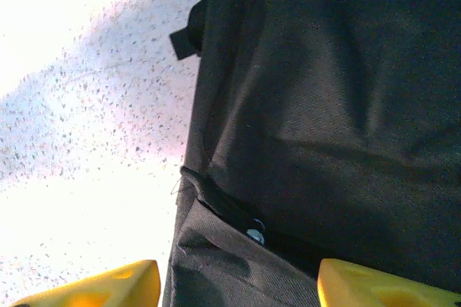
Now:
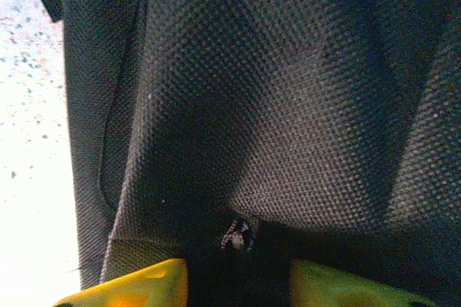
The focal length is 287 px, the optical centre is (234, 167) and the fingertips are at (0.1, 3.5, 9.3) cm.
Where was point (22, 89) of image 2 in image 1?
[152, 97]
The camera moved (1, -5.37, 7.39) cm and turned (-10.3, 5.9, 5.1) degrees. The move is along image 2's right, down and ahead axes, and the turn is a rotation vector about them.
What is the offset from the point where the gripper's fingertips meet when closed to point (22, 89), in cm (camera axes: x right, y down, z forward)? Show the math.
Same point in image 1: (152, 97)
Lens distortion: small
With the camera's turn undone = (152, 97) rotated by (10.3, -5.9, -5.1) degrees = (104, 45)
Disparity in x = 104 - 22 = 82 px
Pixels from centre = 104 - 234 = -130 px
Depth = (focal length * move right - pixels from centre * move ahead) / disparity = (287 * 1 - (-130) * 7.39) / 82 = (287 - (-960.7)) / 82 = 1247.7 / 82 = 15.2 cm
Right of the camera ≈ -11.4 cm
Down from the camera ≈ -4.2 cm
From the fingertips = (right, down, depth) - fingertips = (-11.4, -4.2, 15.2) - (0.1, 3.5, 9.3) = (-11.5, -7.7, 5.9) cm
Is that point where the fingertips would close? no
